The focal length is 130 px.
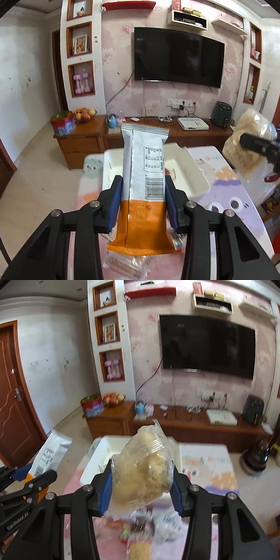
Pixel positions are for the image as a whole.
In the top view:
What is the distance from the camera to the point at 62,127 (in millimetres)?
1032

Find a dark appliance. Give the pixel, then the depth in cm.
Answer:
(221,113), 136.8 cm

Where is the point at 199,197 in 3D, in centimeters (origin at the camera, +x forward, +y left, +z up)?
(33.5, -17.4, -16.6)

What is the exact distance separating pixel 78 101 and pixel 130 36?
91.7 centimetres

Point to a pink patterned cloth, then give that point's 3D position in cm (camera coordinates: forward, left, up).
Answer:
[234, 189], at (40.3, -37.9, -19.5)

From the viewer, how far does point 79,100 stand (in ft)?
4.35

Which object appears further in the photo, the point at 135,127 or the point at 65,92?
the point at 65,92

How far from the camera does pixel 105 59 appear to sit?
120.4 centimetres

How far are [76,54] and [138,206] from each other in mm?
1488

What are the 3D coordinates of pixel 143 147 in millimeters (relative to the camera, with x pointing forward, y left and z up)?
(114, -3, -7)

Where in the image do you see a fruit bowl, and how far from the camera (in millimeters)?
[84,114], 1214 millimeters

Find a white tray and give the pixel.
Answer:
(187, 170)

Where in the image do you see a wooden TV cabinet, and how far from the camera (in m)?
[195, 133], 1.324 m

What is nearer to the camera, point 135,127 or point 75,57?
point 135,127

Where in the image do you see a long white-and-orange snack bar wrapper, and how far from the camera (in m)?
(145, 172), 0.100 m

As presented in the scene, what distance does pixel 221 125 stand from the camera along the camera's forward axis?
143.2 cm

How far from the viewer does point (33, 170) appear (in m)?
1.30

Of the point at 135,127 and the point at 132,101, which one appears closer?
the point at 135,127

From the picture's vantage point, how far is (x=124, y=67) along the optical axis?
50.17 inches

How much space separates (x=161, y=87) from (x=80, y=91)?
0.92 meters

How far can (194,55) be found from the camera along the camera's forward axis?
1.16 m

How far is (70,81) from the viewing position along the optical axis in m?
1.19

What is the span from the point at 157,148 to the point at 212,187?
0.45 metres
